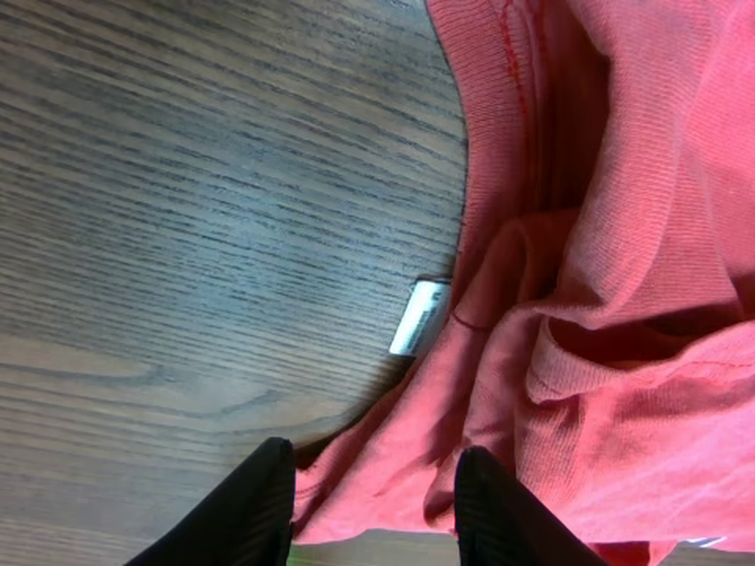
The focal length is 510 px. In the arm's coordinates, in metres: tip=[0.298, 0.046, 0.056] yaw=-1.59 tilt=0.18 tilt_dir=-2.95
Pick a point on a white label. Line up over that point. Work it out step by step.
White label: pixel (425, 313)
Spot straight below the gripper: (368, 264)
Gap right in the picture ≈ 0.018 m
Gap up in the picture ≈ -0.019 m
Picture right, in the arm's axes = (cos(yaw), sin(yaw)) = (cos(-1.59), sin(-1.59)) = (-0.019, -1.000)
Picture up, in the arm's axes = (-sin(yaw), cos(yaw)) = (1.000, -0.019)
Move = gap right × picture right + gap up × picture up = 0.018 × (-0.019, -1.000) + (-0.019) × (1.000, -0.019) = (-0.019, -0.018) m
Goal = tip + move = (0.298, 0.046) + (-0.019, -0.018) = (0.279, 0.028) m
Length of the move = √((-0.019)² + (-0.018)²) = 0.026 m
Lined up already (within 0.02 m)? 0.026 ≥ 0.02, so no
